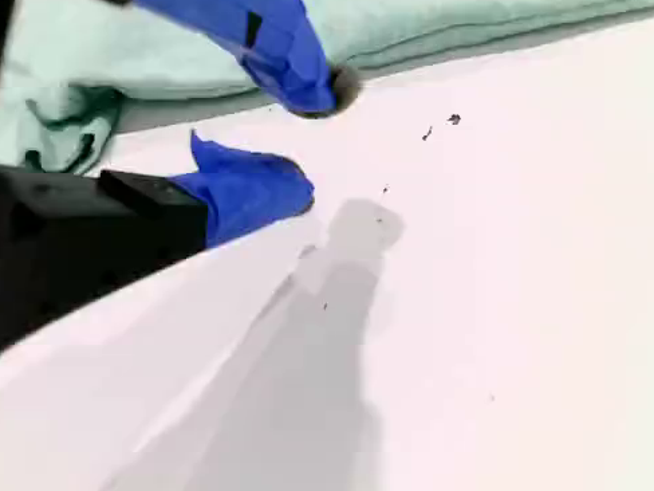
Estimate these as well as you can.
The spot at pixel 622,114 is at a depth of 12.7 cm.
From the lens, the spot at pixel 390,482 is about 10.5 cm away.
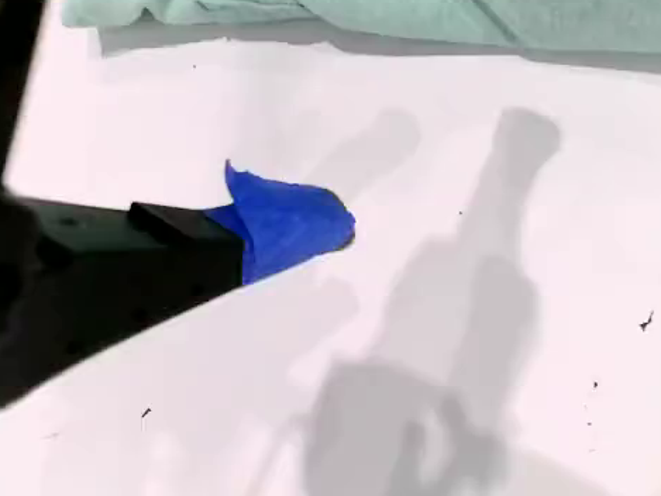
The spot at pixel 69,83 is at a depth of 29.4 cm.
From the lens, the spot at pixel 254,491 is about 18.1 cm away.
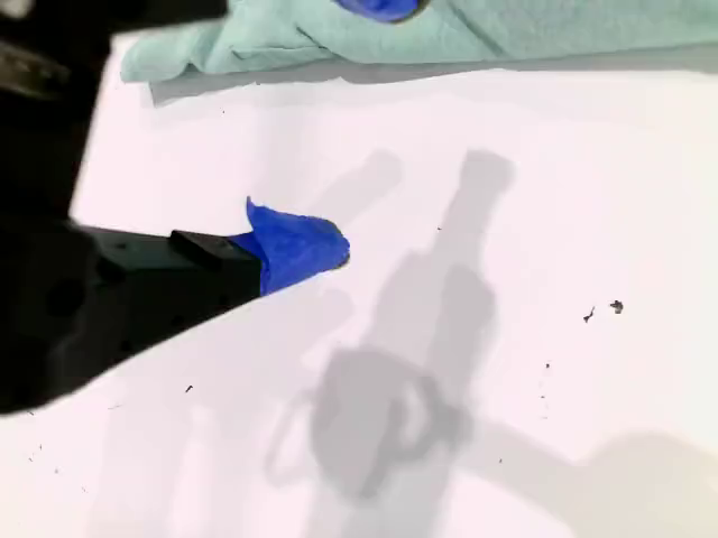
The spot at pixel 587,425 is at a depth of 12.0 cm.
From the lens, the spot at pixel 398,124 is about 17.7 cm away.
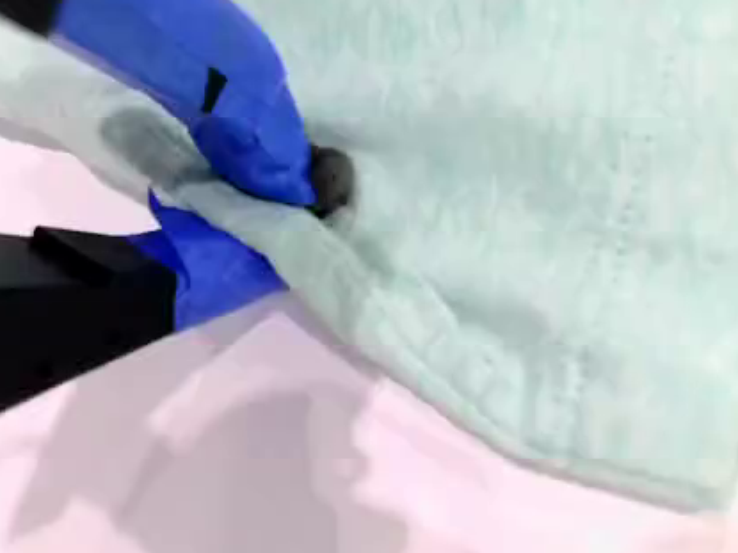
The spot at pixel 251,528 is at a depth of 11.3 cm.
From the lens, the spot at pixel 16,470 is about 14.0 cm away.
